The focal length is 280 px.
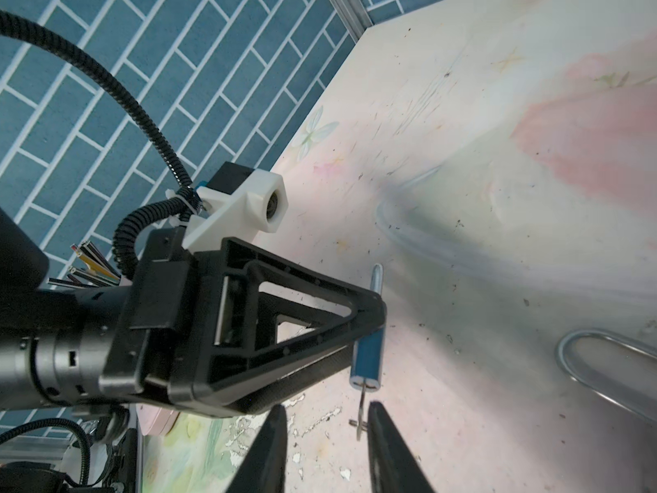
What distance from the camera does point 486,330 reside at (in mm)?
172

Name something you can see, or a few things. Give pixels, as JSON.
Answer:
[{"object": "thin silver key", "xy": [362, 406]}]

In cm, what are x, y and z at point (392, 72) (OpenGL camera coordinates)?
(8.8, 22.4, -39.4)

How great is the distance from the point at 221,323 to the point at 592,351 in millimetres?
177

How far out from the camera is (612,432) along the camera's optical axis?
0.400 feet

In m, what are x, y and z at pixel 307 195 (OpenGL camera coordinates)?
(-0.030, 0.065, -0.391)

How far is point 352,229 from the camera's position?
0.972 ft

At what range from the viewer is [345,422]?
7.93 inches

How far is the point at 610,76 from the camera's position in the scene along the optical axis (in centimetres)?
19.9

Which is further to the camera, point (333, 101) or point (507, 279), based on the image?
point (333, 101)

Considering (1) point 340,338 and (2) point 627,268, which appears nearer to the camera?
(1) point 340,338

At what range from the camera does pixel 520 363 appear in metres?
0.154

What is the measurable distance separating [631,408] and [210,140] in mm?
582

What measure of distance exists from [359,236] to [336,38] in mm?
477

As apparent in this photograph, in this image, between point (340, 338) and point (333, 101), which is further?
point (333, 101)

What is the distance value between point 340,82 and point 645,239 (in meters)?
0.458

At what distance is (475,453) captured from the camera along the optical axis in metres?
0.147

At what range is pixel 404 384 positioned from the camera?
0.618 ft
